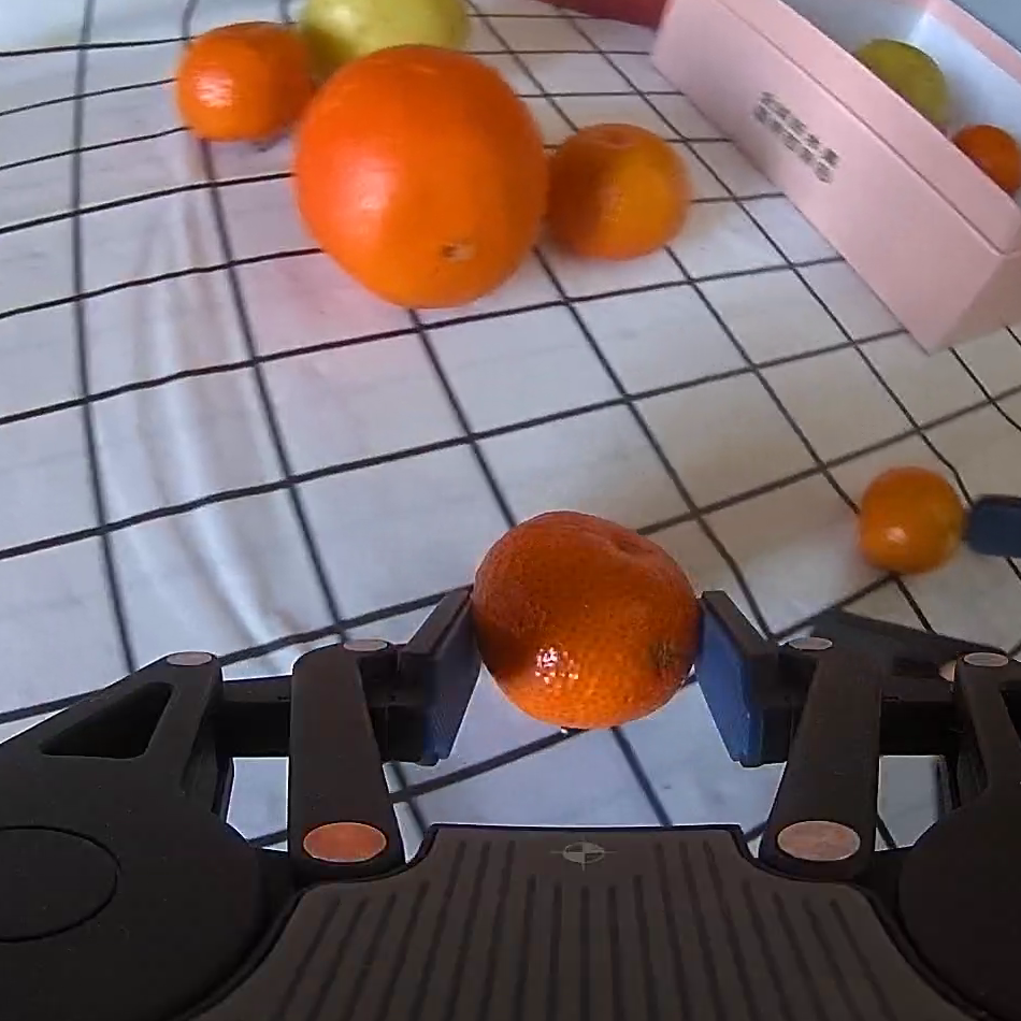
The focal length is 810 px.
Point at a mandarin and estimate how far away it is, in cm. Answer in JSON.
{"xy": [587, 635], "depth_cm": 12.4}
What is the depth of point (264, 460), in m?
0.184
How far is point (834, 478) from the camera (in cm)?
22.7
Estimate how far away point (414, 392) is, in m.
0.208
